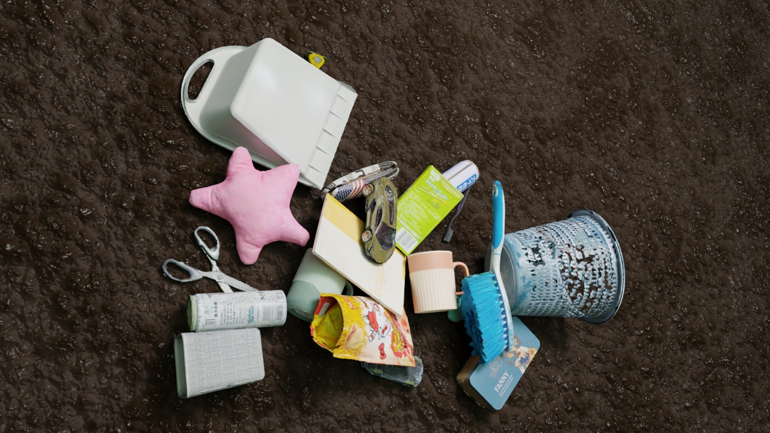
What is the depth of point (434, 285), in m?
0.98
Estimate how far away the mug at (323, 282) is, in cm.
92.9
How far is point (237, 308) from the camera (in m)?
0.83
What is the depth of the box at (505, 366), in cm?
104.1
